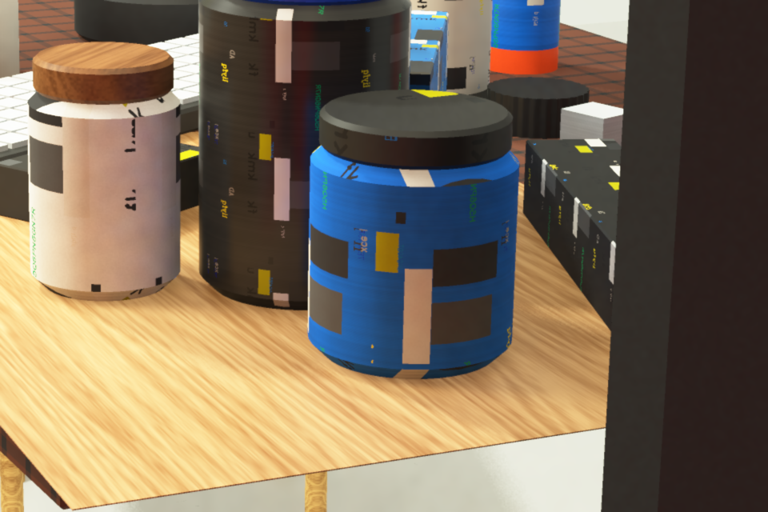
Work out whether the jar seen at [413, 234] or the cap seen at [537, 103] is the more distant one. cap
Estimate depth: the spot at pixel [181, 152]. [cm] 110.9
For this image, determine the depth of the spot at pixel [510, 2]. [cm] 141.2
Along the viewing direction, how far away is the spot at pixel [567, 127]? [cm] 116.9
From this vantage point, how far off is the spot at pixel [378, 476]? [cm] 328.6
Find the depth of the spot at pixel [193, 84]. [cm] 129.3
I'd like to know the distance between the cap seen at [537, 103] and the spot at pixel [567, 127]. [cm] 9.0
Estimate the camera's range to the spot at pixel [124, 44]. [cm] 98.3
